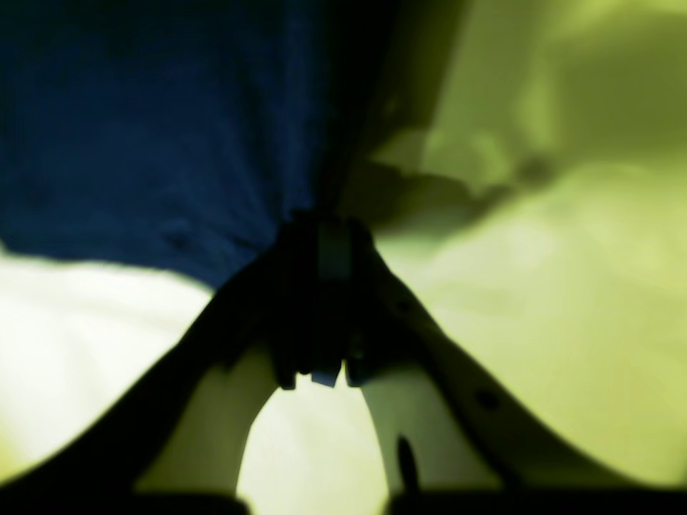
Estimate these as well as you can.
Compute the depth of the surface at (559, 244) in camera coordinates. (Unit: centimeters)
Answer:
13.7 centimeters
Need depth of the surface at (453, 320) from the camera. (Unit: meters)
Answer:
0.164 meters
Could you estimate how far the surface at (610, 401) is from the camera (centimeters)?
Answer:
15.8 centimeters
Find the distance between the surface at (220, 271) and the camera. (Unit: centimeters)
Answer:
18.6 centimeters
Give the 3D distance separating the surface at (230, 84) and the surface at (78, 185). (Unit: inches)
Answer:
4.3 inches
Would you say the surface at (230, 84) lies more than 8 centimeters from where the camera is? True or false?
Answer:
true
